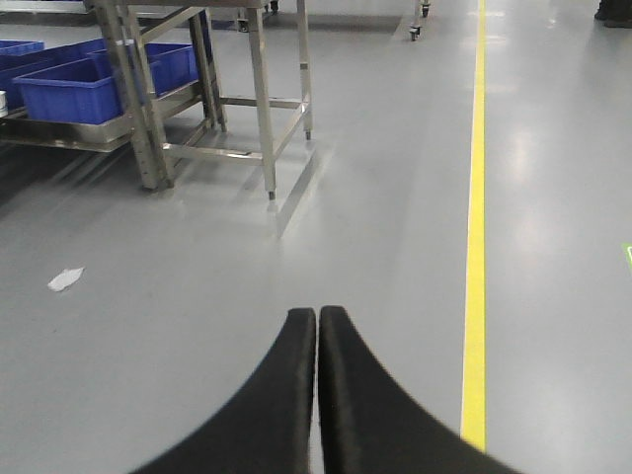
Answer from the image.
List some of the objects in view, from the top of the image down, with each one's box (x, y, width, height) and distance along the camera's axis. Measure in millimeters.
metal table: [86, 0, 226, 199], 2362 mm
blue plastic bin: [0, 40, 44, 15], 2307 mm
blue plastic bin: [146, 43, 52, 47], 2393 mm
blue plastic bin: [89, 50, 81, 46], 2235 mm
blue plastic bin: [0, 55, 54, 55], 2032 mm
blue plastic bin: [15, 59, 107, 65], 1768 mm
white paper scrap: [47, 268, 37, 24], 1669 mm

